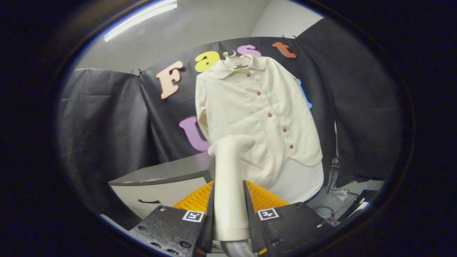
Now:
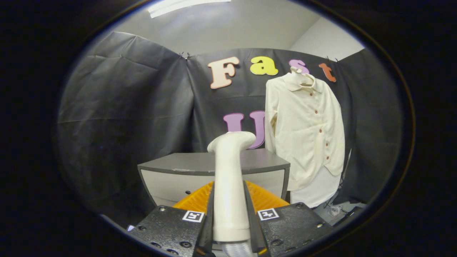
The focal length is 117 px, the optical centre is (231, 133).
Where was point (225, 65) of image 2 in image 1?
[170, 71]
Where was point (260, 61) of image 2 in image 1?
[205, 57]
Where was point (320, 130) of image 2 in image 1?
[270, 115]
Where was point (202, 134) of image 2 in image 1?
[164, 145]
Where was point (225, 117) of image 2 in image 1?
[180, 124]
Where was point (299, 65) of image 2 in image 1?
[248, 50]
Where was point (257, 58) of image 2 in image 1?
[201, 55]
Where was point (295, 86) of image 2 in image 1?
[225, 72]
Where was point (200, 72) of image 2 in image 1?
[151, 85]
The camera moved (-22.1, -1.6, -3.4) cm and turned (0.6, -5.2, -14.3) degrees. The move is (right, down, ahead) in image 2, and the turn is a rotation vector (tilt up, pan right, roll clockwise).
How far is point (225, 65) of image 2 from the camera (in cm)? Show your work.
Match in image 1: (170, 71)
Lens distortion: too large to triangulate
Depth: about 83.6 cm
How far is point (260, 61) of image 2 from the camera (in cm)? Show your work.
Match in image 1: (205, 57)
Lens distortion: too large to triangulate
Depth: about 81.9 cm
